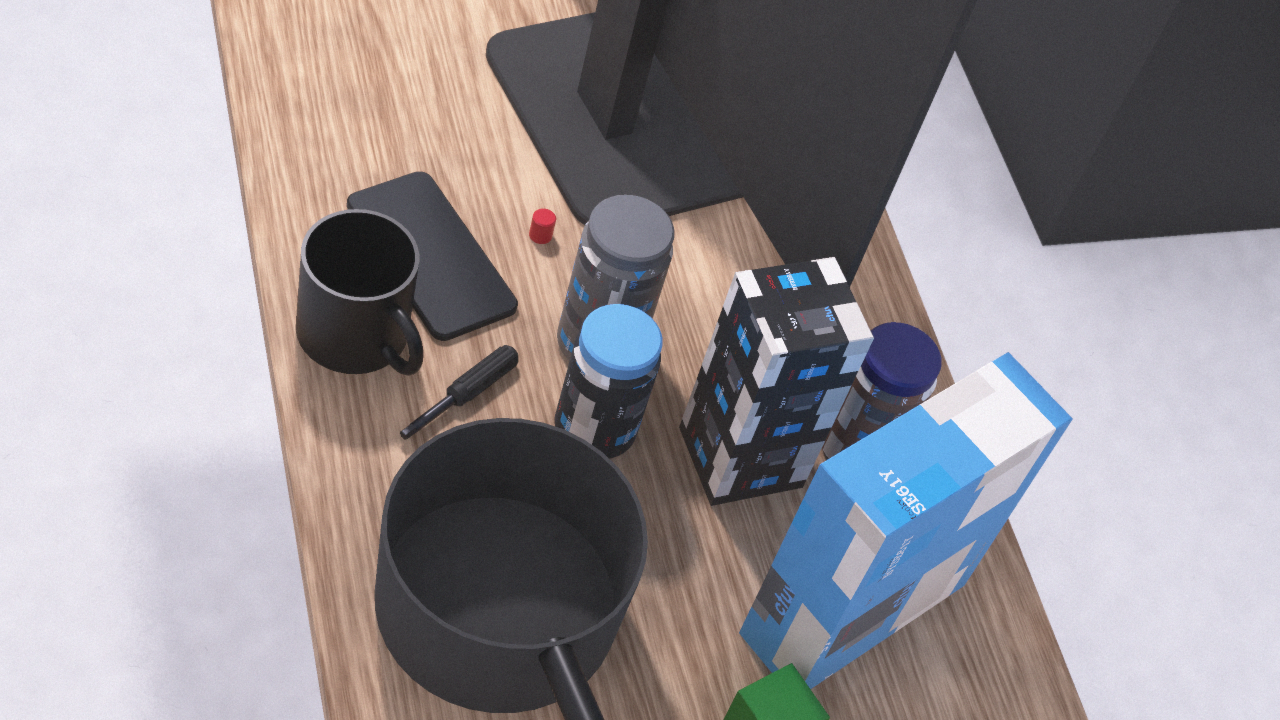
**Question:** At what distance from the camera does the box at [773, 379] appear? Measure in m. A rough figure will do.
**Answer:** 1.2

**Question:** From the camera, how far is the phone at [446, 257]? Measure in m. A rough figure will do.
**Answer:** 1.4

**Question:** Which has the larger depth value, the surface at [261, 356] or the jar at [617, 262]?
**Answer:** surface at [261, 356]

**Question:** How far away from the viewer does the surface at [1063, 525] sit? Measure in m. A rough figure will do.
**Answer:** 2.5

